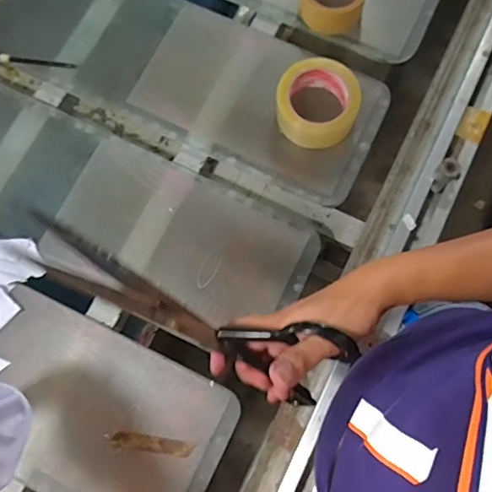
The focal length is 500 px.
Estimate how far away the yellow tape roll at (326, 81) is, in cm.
67.6
